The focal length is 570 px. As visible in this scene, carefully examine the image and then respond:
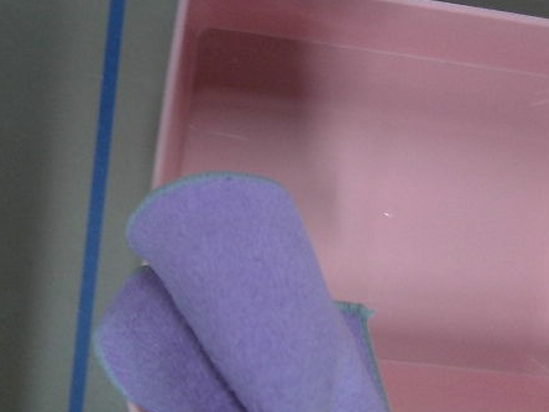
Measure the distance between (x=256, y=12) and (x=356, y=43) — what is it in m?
0.082

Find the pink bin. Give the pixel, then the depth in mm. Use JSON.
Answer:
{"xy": [392, 203], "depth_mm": 410}

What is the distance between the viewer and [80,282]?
0.388 metres

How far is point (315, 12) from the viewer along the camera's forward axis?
328 mm

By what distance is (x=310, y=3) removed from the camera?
1.017ft

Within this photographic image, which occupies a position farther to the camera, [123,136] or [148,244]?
[123,136]

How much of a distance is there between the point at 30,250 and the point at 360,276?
0.755ft

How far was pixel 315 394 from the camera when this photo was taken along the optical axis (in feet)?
0.444

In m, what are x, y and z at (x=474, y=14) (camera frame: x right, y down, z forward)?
(0.103, -0.099, 0.300)

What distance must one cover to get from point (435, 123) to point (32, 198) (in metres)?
0.282

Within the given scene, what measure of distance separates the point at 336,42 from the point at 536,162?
6.60 inches

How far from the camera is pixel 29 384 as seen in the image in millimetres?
391

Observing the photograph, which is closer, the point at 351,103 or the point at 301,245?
the point at 301,245

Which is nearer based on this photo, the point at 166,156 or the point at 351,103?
the point at 166,156

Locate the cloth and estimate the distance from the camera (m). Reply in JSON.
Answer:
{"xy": [230, 324], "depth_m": 0.131}

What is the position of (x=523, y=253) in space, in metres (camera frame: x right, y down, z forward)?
(0.179, 0.034, 0.429)

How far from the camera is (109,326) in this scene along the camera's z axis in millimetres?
140

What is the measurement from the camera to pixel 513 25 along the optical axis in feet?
1.017

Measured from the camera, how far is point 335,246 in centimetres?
40.8
